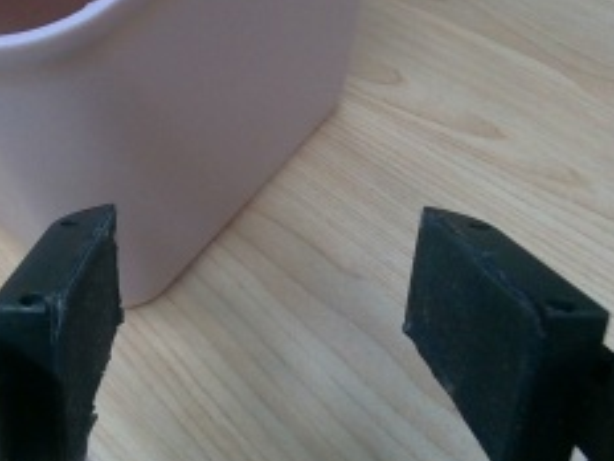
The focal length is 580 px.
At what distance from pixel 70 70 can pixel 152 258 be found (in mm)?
84

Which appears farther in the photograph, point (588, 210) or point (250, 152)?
point (588, 210)

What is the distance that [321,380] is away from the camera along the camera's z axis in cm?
19.7

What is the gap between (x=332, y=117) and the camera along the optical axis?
259mm

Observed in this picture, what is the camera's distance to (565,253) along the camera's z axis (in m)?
0.231

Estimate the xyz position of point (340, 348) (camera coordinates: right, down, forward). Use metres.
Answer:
(0.010, 0.040, 0.203)

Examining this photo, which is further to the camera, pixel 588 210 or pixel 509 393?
pixel 588 210

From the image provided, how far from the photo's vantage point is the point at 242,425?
0.612ft

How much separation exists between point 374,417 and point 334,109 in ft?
0.437

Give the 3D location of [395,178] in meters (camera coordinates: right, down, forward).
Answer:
(0.035, -0.021, 0.243)

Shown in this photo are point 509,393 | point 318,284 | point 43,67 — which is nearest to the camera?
point 509,393

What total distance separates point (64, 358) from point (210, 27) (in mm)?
97

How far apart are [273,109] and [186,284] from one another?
0.071 meters

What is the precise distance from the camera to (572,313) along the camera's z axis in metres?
0.074

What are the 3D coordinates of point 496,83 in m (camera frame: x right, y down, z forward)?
(0.083, -0.066, 0.276)

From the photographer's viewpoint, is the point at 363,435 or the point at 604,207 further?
the point at 604,207

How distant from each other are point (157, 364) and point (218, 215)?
0.058 m

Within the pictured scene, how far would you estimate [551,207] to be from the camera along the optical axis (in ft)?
0.792

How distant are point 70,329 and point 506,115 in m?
0.236

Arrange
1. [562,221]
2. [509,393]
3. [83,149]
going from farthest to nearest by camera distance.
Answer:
[562,221] → [83,149] → [509,393]

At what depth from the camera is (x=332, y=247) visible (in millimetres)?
224

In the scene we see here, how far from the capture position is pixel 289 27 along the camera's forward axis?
0.600ft

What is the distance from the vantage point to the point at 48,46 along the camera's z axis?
9.3 cm
